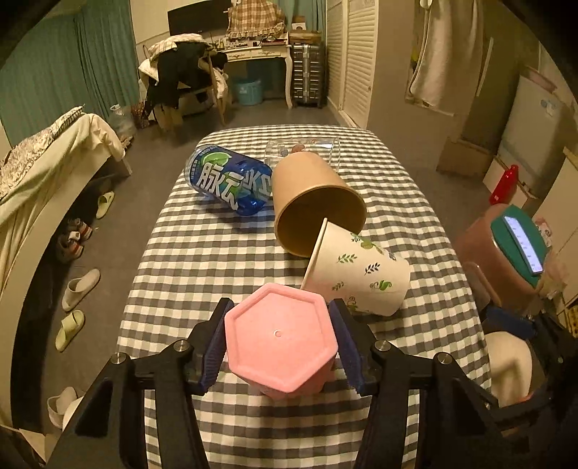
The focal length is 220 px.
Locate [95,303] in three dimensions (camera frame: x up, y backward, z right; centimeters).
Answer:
(-25.1, -70.0, -81.1)

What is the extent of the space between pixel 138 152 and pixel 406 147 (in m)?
2.085

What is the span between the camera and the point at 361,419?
4.91 inches

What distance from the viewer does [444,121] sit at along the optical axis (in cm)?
90.8

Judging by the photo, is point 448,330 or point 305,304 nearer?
point 305,304

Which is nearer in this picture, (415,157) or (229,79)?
(415,157)

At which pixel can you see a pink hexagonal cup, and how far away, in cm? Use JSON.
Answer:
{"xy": [282, 342], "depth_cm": 8.6}

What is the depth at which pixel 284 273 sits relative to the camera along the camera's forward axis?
216 mm

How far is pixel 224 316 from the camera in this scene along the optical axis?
0.097m

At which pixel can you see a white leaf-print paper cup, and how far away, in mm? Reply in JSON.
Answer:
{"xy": [357, 274], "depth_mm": 148}

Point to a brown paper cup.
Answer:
(314, 201)

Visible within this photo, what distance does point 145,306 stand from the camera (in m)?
0.193

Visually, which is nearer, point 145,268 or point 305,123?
point 145,268

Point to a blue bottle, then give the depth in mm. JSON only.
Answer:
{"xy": [227, 180], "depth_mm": 224}

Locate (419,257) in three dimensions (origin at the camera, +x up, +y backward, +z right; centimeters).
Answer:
(-1.1, -21.5, 15.6)

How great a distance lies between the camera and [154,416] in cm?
12.6

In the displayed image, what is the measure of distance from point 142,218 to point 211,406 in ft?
3.732

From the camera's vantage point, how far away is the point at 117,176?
1293mm

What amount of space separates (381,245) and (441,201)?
1170mm

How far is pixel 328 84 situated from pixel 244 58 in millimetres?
889

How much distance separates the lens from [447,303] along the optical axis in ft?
0.584
